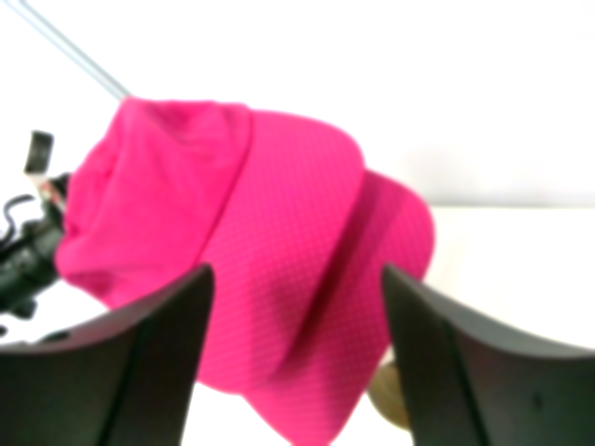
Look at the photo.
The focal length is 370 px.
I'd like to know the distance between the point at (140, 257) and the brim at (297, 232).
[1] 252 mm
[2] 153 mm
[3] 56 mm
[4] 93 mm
4
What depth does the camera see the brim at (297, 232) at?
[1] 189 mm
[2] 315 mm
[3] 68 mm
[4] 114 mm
1
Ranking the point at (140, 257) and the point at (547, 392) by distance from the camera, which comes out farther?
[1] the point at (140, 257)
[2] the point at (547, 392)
1
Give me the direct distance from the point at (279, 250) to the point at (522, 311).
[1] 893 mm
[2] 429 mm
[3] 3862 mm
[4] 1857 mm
2
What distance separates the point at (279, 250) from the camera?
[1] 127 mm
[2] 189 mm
2
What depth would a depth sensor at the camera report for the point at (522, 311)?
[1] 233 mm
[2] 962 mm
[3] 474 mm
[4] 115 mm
3
